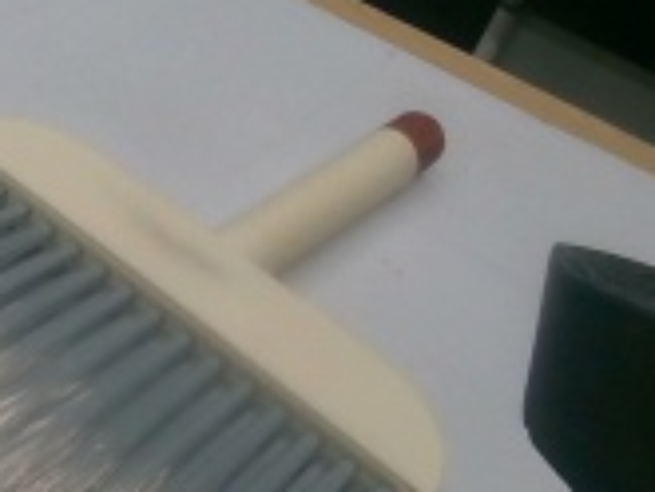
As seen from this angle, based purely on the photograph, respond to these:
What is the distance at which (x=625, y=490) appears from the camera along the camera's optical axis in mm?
91

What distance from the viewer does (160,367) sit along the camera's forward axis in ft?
0.64

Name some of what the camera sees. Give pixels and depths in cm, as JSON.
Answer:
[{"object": "brush", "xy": [184, 307], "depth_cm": 20.4}]

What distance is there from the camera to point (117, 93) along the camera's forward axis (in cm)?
31.9

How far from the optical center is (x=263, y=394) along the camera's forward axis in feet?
0.65

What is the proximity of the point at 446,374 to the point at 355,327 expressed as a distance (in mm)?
30

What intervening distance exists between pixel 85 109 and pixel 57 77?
21 millimetres

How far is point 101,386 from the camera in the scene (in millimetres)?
184

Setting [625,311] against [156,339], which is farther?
[156,339]

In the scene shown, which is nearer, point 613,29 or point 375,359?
point 375,359

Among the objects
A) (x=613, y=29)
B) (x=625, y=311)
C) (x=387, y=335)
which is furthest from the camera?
(x=613, y=29)

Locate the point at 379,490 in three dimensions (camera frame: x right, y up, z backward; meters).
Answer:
(0.010, -0.053, -0.190)

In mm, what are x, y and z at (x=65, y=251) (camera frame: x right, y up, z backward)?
(-66, -1, -211)

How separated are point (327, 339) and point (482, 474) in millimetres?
60

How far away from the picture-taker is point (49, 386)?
0.18m

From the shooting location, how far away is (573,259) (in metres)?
0.10

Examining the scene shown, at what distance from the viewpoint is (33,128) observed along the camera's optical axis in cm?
23.7

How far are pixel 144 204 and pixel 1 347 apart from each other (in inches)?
2.42
